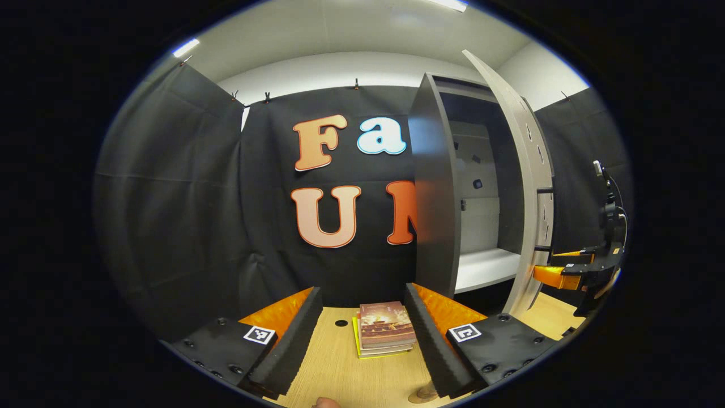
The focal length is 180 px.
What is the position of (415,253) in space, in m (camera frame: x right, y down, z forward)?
(0.063, 0.062, 0.198)

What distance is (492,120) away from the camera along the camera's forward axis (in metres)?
0.142

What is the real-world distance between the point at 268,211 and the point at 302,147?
104 mm

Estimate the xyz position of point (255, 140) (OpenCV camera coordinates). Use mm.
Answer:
(-151, -108, 210)

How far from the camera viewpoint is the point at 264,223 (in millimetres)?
210

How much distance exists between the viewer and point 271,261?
20.9cm

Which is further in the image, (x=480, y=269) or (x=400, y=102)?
(x=400, y=102)

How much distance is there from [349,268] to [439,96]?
21.3 cm

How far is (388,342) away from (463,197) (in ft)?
0.550

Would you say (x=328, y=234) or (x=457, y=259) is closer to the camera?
(x=457, y=259)

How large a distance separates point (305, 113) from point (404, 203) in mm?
197

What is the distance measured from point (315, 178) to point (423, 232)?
0.466ft

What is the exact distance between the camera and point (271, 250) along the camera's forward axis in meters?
0.211

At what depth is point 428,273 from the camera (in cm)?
13.3

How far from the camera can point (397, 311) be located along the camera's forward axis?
0.486ft

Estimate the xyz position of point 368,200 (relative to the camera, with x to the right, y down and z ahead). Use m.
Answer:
(0.008, -0.008, 0.207)

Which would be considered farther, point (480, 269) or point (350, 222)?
point (350, 222)

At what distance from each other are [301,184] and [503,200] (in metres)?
0.235

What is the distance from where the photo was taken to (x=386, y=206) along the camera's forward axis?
0.671 feet

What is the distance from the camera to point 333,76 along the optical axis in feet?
0.738

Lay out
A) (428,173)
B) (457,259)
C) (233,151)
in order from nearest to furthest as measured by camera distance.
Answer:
(457,259), (428,173), (233,151)

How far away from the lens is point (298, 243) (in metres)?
0.212

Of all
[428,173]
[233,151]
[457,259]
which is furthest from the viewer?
[233,151]
